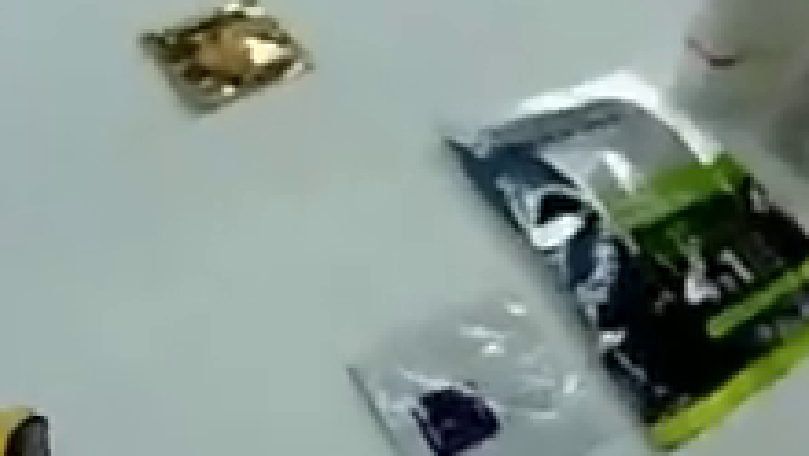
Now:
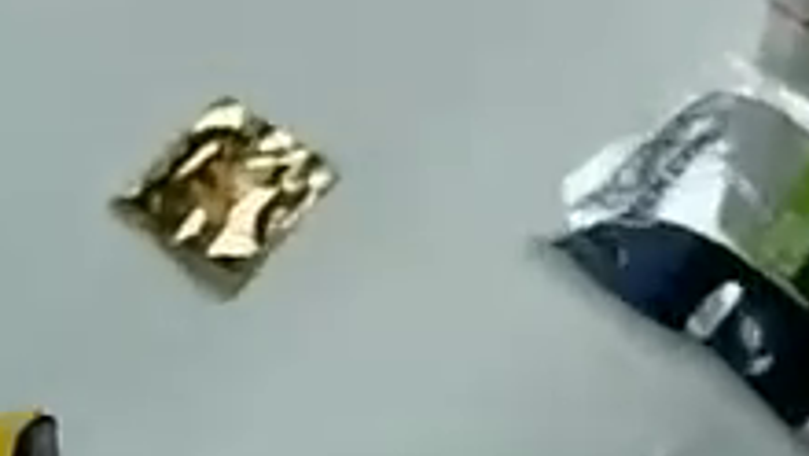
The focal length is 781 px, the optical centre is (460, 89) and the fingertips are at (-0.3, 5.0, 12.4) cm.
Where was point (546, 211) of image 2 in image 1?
[460, 127]
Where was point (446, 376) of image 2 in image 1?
[335, 208]
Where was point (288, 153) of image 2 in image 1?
[281, 42]
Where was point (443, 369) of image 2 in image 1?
[335, 202]
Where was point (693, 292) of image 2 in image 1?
[544, 213]
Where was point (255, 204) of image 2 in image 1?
[244, 64]
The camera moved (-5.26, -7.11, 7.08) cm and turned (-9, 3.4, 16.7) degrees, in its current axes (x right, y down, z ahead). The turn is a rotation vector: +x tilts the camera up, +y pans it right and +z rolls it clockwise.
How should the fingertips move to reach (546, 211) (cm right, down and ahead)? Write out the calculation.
In image 1: (460, 127)
Lens distortion: small
Corrected for the turn = (460, 127) rotated by (9, -3.4, -16.7) degrees = (407, 11)
Disparity in y = 11 − 211 = -200 px
Pixels from centre = 11 − 89 = -78 px
Depth = (focal length × move down − pixels from centre × move ahead) ÷ disparity = (781 × (-7.11) − (-78) × 7.08) ÷ (-200) = (-5552.91 − (-552.24)) ÷ (-200) = -5000.67 ÷ (-200) = 25.0 cm
Right of the camera = (x − centre x) × depth ÷ focal length = (546 − 460) × 25.0 ÷ 781 = 2.8 cm
Down from the camera = (y − centre y) × depth ÷ focal length = (211 − 89) × 25.0 ÷ 781 = 3.9 cm
Offset = (right, down, depth) − fingertips = (2.8, 3.9, 25.0) − (-0.3, 5.0, 12.4) = (3.1, -1.1, 12.6) cm
Between the fingers? no
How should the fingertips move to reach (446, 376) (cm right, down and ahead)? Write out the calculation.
In image 1: (335, 208)
Lens distortion: small
Corrected for the turn = (335, 208) rotated by (9, -3.4, -16.7) degrees = (312, 124)
Disparity in y = 124 − 376 = -252 px
Pixels from centre = 124 − 89 = 35 px
Depth = (focal length × move down − pixels from centre × move ahead) ÷ disparity = (781 × (-7.11) − 35 × 7.08) ÷ (-252) = (-5552.91 − 247.8) ÷ (-252) = -5800.71 ÷ (-252) = 23.0 cm
Right of the camera ≈ -0.4 cm
Down from the camera ≈ 8.9 cm
Offset = (right, down, depth) − fingertips = (-0.4, 8.9, 23.0) − (-0.3, 5.0, 12.4) = (-0.1, 3.9, 10.6) cm
Between the fingers? no
